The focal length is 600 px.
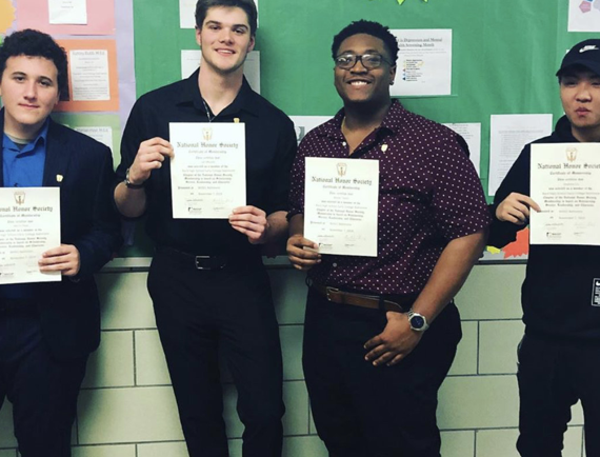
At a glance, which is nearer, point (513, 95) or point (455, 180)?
point (455, 180)

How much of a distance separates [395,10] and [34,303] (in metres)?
1.45

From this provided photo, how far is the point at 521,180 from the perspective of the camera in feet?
5.63

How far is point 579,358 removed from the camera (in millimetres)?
1597

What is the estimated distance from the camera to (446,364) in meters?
1.68

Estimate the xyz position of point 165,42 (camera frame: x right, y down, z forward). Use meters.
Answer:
(-0.44, -0.60, 1.96)

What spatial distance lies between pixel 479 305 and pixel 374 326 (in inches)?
27.3

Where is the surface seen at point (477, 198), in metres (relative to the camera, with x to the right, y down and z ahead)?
(0.46, -0.08, 1.57)

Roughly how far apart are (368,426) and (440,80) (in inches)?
44.8

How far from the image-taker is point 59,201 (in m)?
1.67

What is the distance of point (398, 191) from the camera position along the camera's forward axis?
62.0 inches

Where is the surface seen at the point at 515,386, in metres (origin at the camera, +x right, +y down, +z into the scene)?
(0.79, 0.58, 2.20)

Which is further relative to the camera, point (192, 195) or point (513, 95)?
point (513, 95)

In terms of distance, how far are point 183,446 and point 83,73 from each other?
133 cm

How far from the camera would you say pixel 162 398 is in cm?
213

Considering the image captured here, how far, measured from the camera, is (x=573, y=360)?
63.3 inches

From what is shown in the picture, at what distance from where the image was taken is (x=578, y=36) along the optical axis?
2.02 meters

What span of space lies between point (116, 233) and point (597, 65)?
4.74 ft

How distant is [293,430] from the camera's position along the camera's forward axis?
217 cm

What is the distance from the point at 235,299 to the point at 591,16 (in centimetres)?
151
